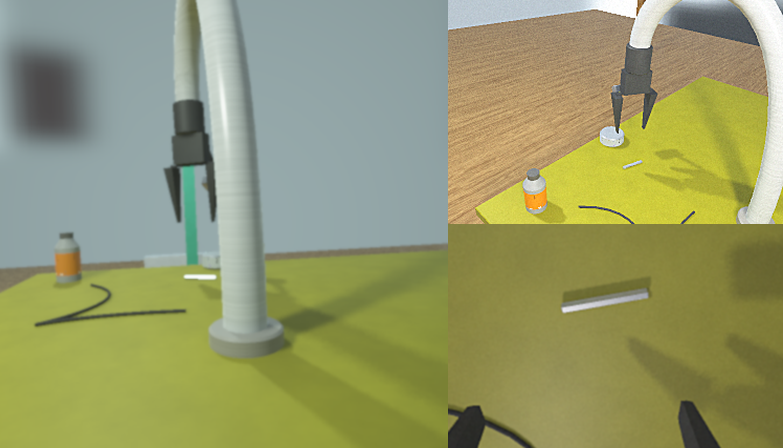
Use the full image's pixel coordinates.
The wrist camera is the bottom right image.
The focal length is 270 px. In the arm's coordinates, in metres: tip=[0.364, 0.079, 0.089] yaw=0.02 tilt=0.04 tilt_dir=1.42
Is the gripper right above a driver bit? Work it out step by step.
Driver bit: at (604, 300)
Going straight down, the gripper lands at: (589, 283)
Offset right in the image: about 0.013 m
Offset up in the image: about -0.010 m
Image right, in the arm's axes = (cos(yaw), sin(yaw)) = (cos(0.02), sin(0.02)) = (1.000, 0.020)
Image up, in the arm's axes = (-sin(yaw), cos(yaw)) = (-0.020, 1.000)
Move = offset right * image right + offset up * image up = 0.013 * (1.000, 0.020) + (-0.010) * (-0.020, 1.000) = (0.013, -0.010) m
Goal = tip + move = (0.364, 0.079) + (0.013, -0.010) = (0.377, 0.069) m
Distance to move = sqrt(0.013^2 + (-0.010)^2) = 0.016 m
Lined up (within 0.02 m)? 0.016 < 0.02, so yes
